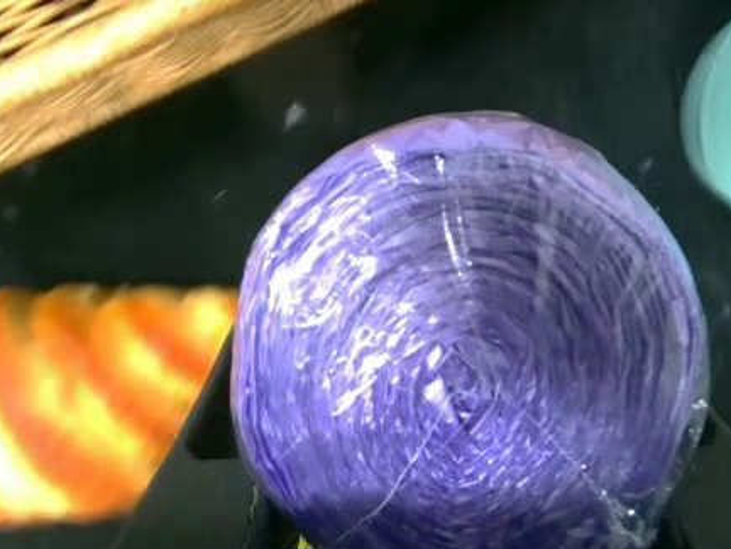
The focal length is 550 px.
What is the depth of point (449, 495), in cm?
7.1
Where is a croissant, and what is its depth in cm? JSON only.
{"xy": [36, 407], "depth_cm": 15.6}
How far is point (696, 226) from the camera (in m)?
0.203
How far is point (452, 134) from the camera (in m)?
0.074
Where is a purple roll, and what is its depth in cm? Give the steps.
Location: (467, 339)
Edge pixels: (232, 355), (706, 355)
Apparent size = 706 - 232 = 474 px
Physical size ≈ 6.4 cm
Depth = focal length × physical size / apparent size = 550 × 6.4 / 474 = 7.4 cm
